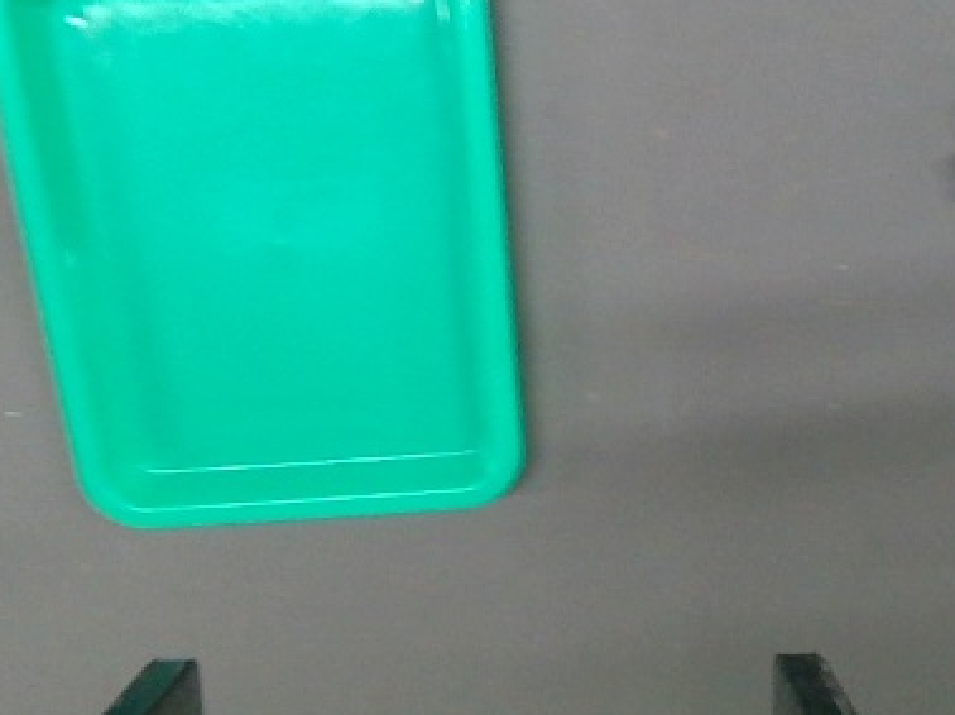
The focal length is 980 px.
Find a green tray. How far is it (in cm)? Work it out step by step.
Position in the image: (251, 132)
Opposite edges: (25, 241), (504, 203)
Size in pixels = √((504 − 25)² + (241 − 203)²) = 481 px
Actual size ≈ 26.6 cm
Distance from the camera = focal length × actual size / size in pixels = 980 × 26.6 / 481 = 54.2 cm
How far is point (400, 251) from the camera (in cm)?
56.9
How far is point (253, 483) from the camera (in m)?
0.599
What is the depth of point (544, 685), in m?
0.654
